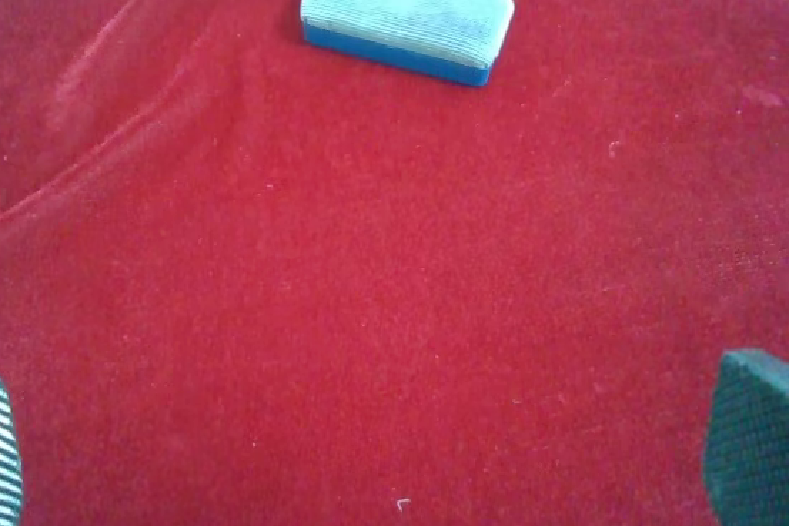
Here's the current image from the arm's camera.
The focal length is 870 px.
Operator: The red cloth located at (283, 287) — depth? (Unit: millimetres)
Robot: 406 millimeters.
Operator: What left-right shift would put the TCP in line with the red cloth? (Unit: millimetres)
Robot: 25 millimeters left.
